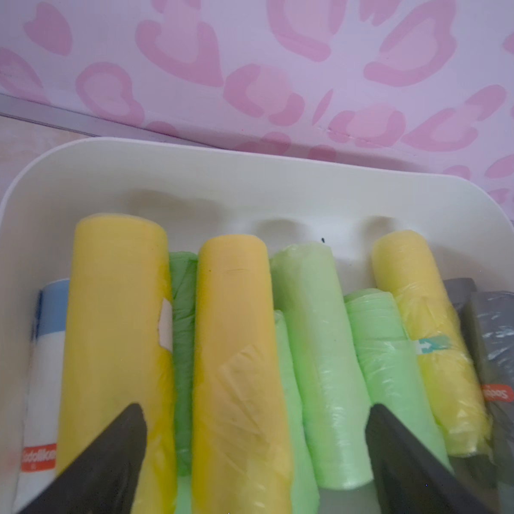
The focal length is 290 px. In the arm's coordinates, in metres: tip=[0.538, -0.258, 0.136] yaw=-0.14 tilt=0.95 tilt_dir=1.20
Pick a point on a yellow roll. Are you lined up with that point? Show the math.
Yellow roll: pixel (240, 357)
Spot straight below the gripper: (230, 414)
Error right in the picture ≈ 0.004 m
Error up in the picture ≈ 0.023 m
Picture right, in the arm's axes = (cos(yaw), sin(yaw)) = (cos(-0.14), sin(-0.14)) = (0.990, -0.140)
Picture up, in the arm's axes = (-sin(yaw), cos(yaw)) = (0.140, 0.990)
Move = error right * picture right + error up * picture up = 0.004 * (0.990, -0.140) + 0.023 * (0.140, 0.990) = (0.007, 0.022) m
Target = tip + move = (0.538, -0.258) + (0.007, 0.022) = (0.545, -0.236) m
Length of the move = sqrt(0.007^2 + 0.022^2) = 0.023 m
Lined up (within 0.02 m)? 0.023 >= 0.02, so no
